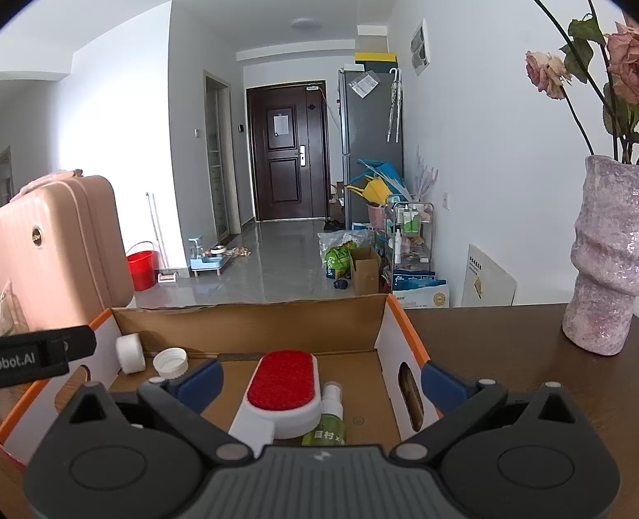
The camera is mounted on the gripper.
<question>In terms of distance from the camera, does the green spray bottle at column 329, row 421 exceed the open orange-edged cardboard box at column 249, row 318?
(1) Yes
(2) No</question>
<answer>(2)</answer>
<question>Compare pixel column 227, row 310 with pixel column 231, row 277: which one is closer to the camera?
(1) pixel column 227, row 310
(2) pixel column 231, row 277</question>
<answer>(1)</answer>
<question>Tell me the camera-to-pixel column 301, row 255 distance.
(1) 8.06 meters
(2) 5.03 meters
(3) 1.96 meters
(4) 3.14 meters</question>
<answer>(4)</answer>
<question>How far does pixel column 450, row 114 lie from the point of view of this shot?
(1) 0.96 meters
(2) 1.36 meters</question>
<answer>(2)</answer>
